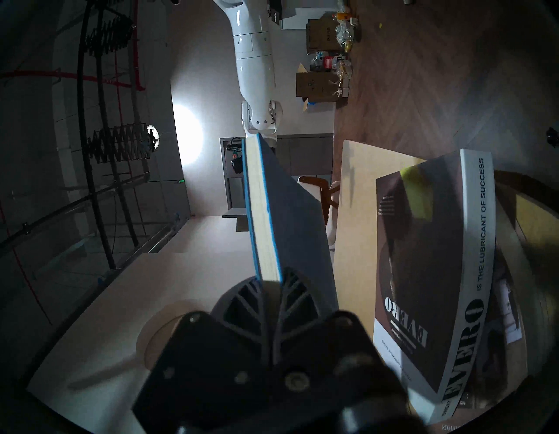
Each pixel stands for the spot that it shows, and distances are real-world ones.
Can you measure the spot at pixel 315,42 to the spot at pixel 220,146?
approximately 2.36 meters

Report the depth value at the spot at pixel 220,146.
approximately 3.99 meters

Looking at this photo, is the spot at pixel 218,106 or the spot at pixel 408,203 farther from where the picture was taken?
the spot at pixel 218,106

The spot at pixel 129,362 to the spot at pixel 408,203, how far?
approximately 2.00 meters

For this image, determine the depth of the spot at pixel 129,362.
approximately 1.34 meters

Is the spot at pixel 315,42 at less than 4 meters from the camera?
yes

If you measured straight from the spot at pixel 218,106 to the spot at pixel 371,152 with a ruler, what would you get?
approximately 3.94 meters

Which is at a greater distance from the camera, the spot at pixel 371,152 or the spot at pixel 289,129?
the spot at pixel 289,129

